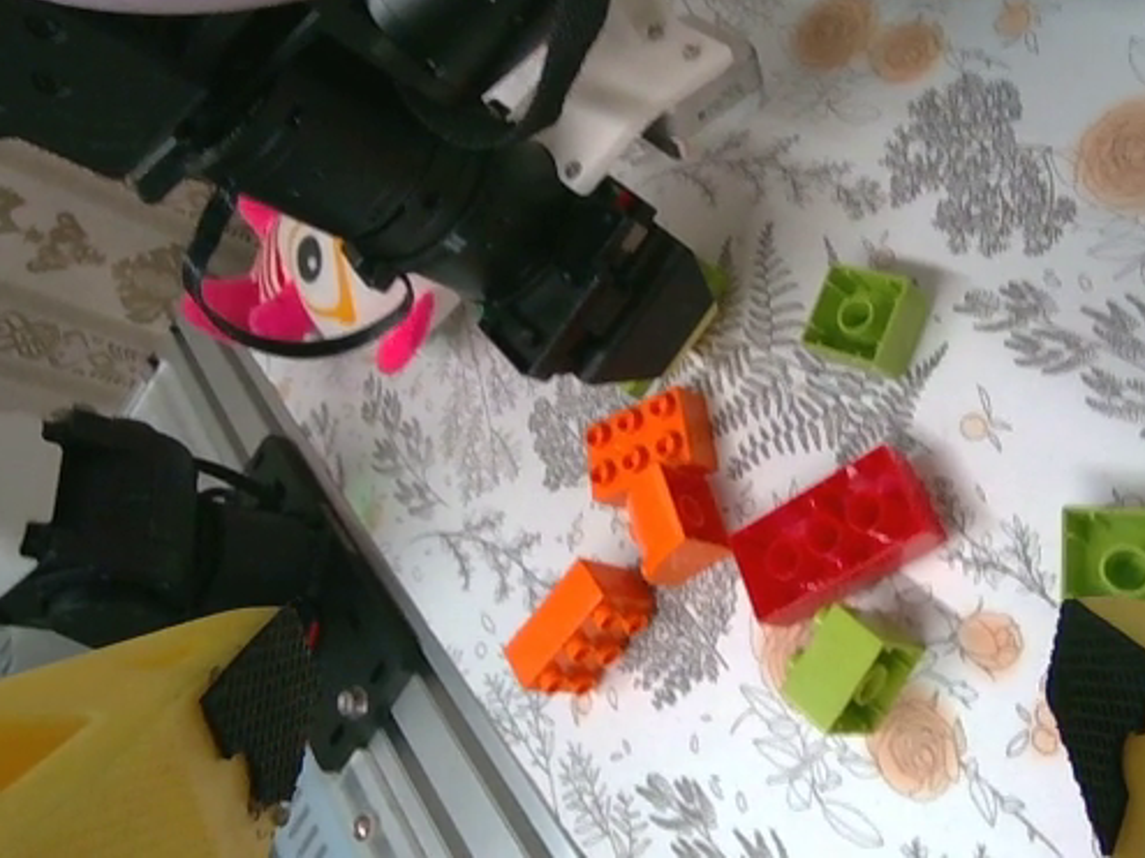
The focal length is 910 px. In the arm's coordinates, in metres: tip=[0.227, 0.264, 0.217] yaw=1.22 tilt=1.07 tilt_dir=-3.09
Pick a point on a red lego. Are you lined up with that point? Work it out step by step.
Red lego: pixel (847, 533)
Spot straight below the gripper: (1125, 726)
Error right in the image ~ -0.064 m
Error up in the image ~ 0.059 m
Image right, in the arm's axes = (cos(yaw), sin(yaw)) = (cos(1.22), sin(1.22)) = (0.344, 0.939)
Image up, in the arm's axes = (-sin(yaw), cos(yaw)) = (-0.939, 0.344)
Move = error right * image right + error up * image up = -0.064 * (0.344, 0.939) + 0.059 * (-0.939, 0.344) = (-0.077, -0.040) m
Goal = tip + move = (0.227, 0.264) + (-0.077, -0.040) = (0.150, 0.224) m
Length of the move = sqrt((-0.077)**2 + (-0.040)**2) = 0.087 m
Lined up (within 0.02 m)? 0.087 >= 0.02, so no
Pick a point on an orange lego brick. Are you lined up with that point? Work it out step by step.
Orange lego brick: pixel (597, 609)
Spot straight below the gripper: (1125, 726)
Error right in the image ~ -0.158 m
Error up in the image ~ 0.045 m
Image right, in the arm's axes = (cos(yaw), sin(yaw)) = (cos(1.22), sin(1.22)) = (0.344, 0.939)
Image up, in the arm's axes = (-sin(yaw), cos(yaw)) = (-0.939, 0.344)
Move = error right * image right + error up * image up = -0.158 * (0.344, 0.939) + 0.045 * (-0.939, 0.344) = (-0.097, -0.133) m
Goal = tip + move = (0.227, 0.264) + (-0.097, -0.133) = (0.130, 0.131) m
Length of the move = sqrt((-0.097)**2 + (-0.133)**2) = 0.165 m
Lined up (within 0.02 m)? 0.165 >= 0.02, so no
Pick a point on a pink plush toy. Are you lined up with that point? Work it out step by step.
Pink plush toy: pixel (304, 292)
Spot straight below the gripper: (1125, 726)
Error right in the image ~ -0.309 m
Error up in the image ~ 0.204 m
Image right, in the arm's axes = (cos(yaw), sin(yaw)) = (cos(1.22), sin(1.22)) = (0.344, 0.939)
Image up, in the arm's axes = (-sin(yaw), cos(yaw)) = (-0.939, 0.344)
Move = error right * image right + error up * image up = -0.309 * (0.344, 0.939) + 0.204 * (-0.939, 0.344) = (-0.298, -0.220) m
Goal = tip + move = (0.227, 0.264) + (-0.298, -0.220) = (-0.071, 0.044) m
Length of the move = sqrt((-0.298)**2 + (-0.220)**2) = 0.370 m
Lined up (within 0.02 m)? 0.370 >= 0.02, so no
